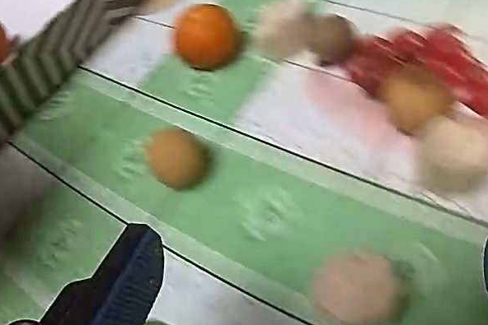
<question>To swap the orange seen at (207,35) and the pale round fruit seen at (359,288), which way should someone at the camera slide the orange seen at (207,35), right or left?</question>
<answer>right</answer>
<question>If the picture were gradually cropped from its right side, which of the orange seen at (207,35) or the pale round fruit seen at (359,288) would survive longer?</question>
<answer>the orange</answer>
<question>A curtain is raised over the photo from its bottom edge. Which of the pale round fruit seen at (359,288) or the orange seen at (207,35) gets covered first?</question>
<answer>the pale round fruit</answer>
<question>If this photo were turned upside down, which would then appear higher in it: the pale round fruit seen at (359,288) or the orange seen at (207,35)?</question>
<answer>the pale round fruit</answer>
